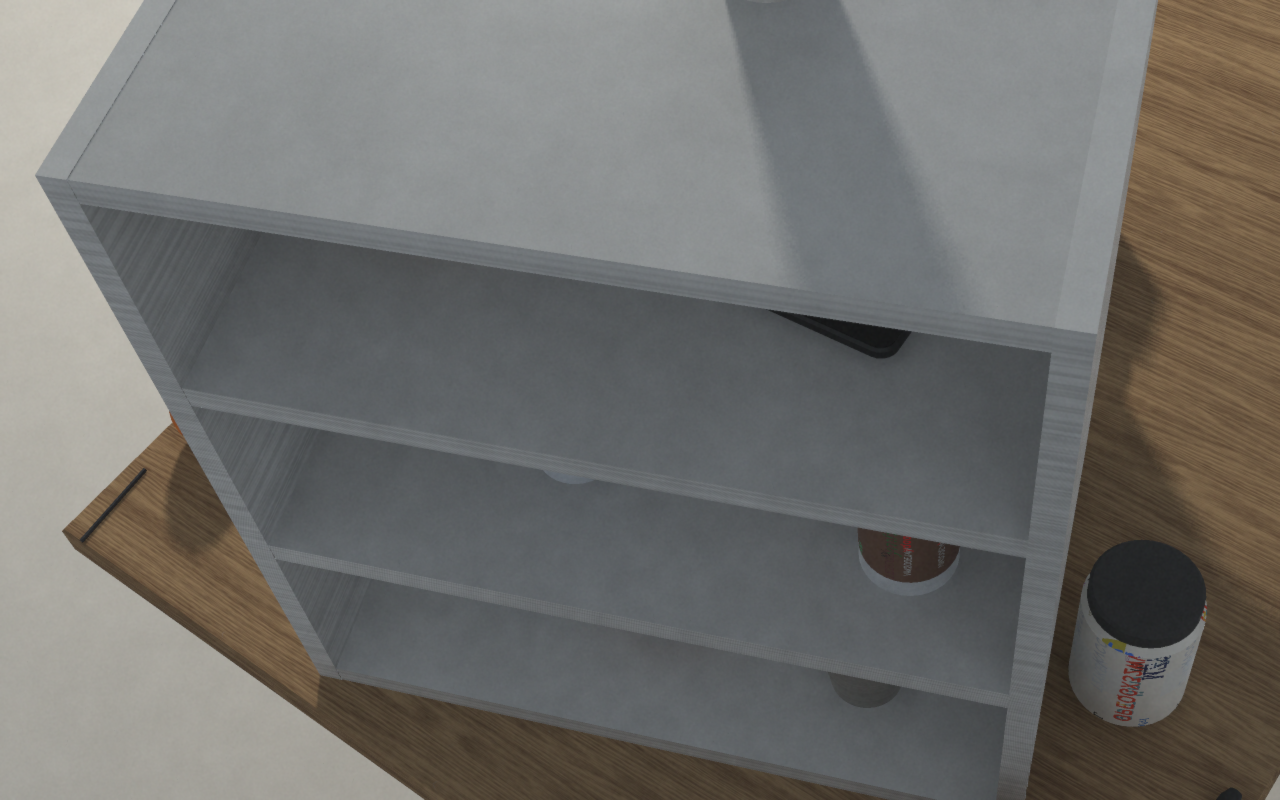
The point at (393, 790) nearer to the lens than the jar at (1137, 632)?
No.
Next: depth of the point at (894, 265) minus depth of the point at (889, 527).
Approx. -12.8 centimetres.
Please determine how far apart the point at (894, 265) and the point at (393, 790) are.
Approx. 140.6 centimetres.
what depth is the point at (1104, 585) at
Approx. 104.9 centimetres.
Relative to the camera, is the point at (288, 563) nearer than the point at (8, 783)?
Yes.
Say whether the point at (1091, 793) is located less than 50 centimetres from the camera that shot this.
No.
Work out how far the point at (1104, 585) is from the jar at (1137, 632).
Approx. 3.5 centimetres.
